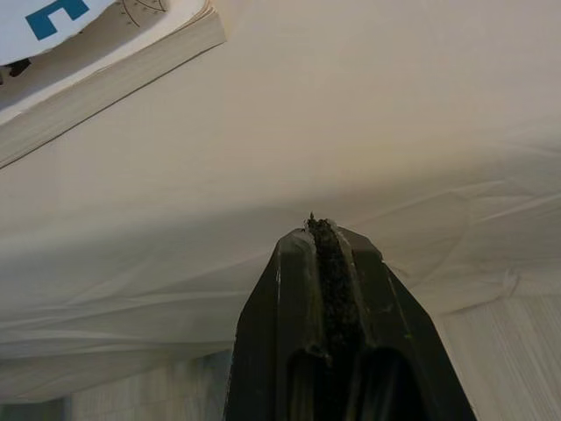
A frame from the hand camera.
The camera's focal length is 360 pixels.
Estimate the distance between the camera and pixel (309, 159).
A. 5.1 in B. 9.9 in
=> A.
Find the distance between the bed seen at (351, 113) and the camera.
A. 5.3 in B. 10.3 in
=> A.
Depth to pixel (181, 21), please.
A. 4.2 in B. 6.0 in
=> B.
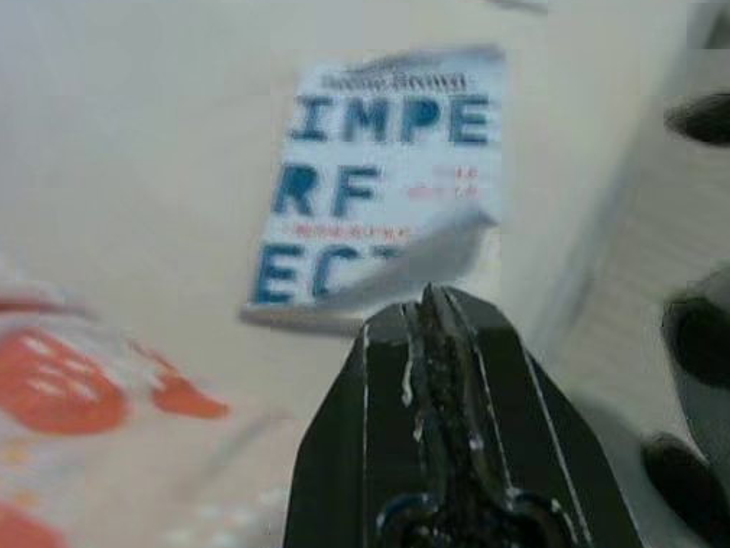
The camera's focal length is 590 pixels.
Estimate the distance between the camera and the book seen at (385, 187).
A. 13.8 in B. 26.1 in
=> A.
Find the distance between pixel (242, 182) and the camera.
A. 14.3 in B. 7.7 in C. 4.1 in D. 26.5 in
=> A.
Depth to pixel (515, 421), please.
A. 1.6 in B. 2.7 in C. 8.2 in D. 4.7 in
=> B.
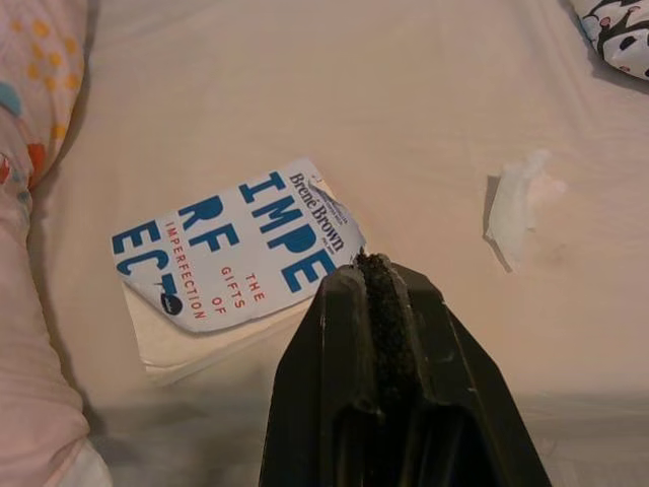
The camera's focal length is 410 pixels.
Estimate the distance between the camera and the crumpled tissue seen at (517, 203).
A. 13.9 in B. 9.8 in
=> A.
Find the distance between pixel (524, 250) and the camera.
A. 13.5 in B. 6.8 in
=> A.
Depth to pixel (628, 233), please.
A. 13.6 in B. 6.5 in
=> A.
